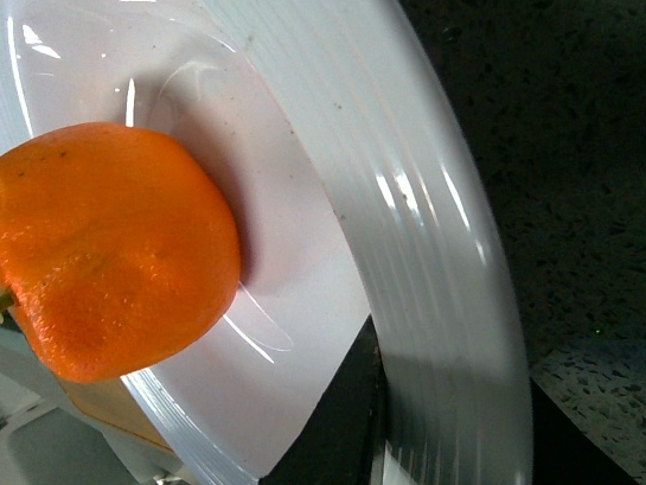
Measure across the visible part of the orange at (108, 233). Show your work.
Real size ≈ 6.7 cm
Edges: (64, 129), (162, 359)
Apparent size = √((162 - 64)² + (359 - 129)²) = 250 px
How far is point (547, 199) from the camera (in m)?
0.10
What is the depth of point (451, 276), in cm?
6.2
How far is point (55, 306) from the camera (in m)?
0.11
